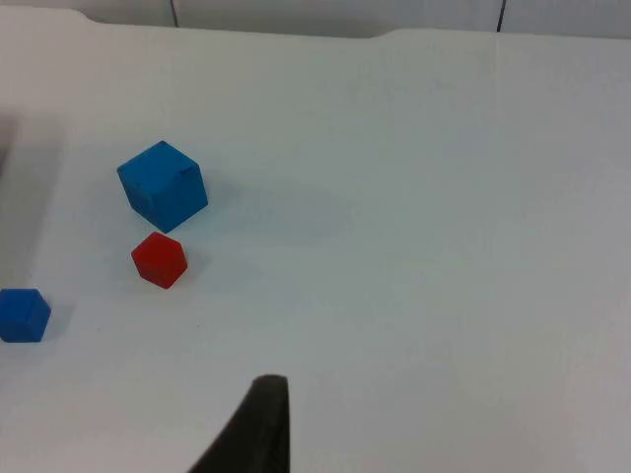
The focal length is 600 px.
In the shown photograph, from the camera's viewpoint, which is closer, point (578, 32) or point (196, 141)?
point (196, 141)

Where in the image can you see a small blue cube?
(22, 315)

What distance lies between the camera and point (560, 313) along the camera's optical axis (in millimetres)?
458

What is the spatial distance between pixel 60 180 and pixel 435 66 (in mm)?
412

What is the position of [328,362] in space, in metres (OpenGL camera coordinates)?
(0.010, -0.079, -0.436)

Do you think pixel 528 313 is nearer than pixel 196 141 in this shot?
Yes

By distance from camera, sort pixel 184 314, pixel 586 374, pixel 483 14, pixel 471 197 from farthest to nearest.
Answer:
pixel 483 14 > pixel 471 197 > pixel 184 314 > pixel 586 374

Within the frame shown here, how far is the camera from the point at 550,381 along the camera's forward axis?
1.384 ft

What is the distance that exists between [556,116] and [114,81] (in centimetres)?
47.2

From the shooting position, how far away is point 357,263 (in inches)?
19.52

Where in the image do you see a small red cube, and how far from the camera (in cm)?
(159, 258), 46.7 cm

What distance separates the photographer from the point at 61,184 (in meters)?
0.567

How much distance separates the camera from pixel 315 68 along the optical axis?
679 millimetres

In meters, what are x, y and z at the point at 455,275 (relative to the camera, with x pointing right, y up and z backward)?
(0.114, -0.018, -0.485)

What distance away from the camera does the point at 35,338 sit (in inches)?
17.84

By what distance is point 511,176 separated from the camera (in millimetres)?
556

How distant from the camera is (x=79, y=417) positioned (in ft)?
1.363

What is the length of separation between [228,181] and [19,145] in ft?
0.727

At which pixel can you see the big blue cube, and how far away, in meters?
(163, 186), 0.489 meters

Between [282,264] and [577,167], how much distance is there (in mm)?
291
